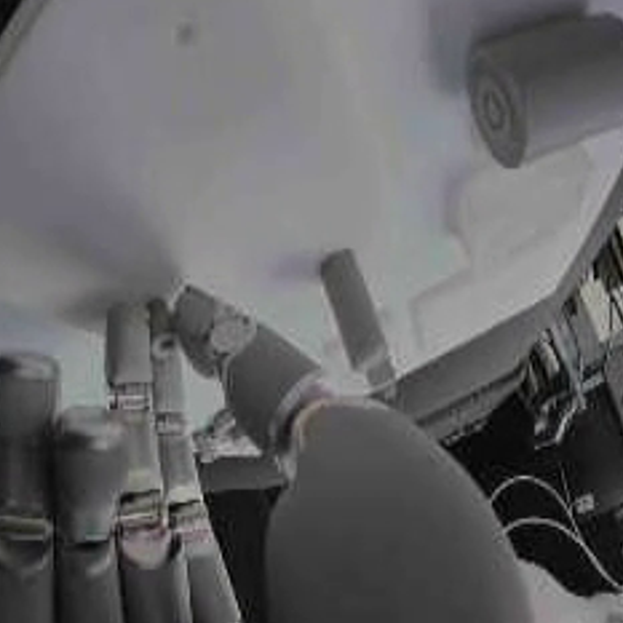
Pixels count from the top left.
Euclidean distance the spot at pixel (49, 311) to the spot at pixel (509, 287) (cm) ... 31.4
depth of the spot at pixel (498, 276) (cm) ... 25.6
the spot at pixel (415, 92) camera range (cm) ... 11.5
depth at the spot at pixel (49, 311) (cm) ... 10.4
